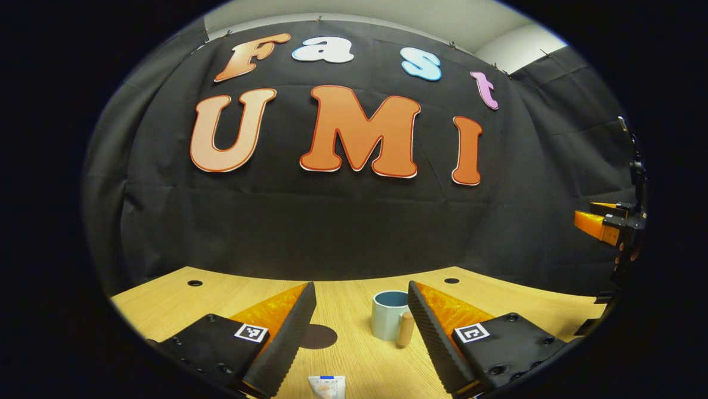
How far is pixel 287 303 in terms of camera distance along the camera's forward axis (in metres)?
0.10

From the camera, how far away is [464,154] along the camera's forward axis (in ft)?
2.12

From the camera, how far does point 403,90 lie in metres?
0.58

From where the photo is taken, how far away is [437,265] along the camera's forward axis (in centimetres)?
64.9

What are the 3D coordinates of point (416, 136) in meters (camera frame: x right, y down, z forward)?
(0.221, -0.257, 0.617)

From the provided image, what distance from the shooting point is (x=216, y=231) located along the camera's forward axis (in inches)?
19.74

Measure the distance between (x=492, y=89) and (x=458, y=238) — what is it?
0.95 m

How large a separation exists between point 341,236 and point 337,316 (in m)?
0.28

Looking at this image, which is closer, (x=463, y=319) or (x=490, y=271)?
(x=463, y=319)

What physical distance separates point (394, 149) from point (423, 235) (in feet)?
1.14

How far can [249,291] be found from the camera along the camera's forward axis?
16.40 inches

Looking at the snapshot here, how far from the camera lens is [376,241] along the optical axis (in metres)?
0.60

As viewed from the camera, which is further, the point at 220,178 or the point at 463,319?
the point at 220,178

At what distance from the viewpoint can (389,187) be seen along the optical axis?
1.959 ft

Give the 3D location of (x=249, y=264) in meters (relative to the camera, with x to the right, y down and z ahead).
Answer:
(-0.345, 0.239, 0.524)

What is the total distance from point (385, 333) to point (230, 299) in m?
0.39

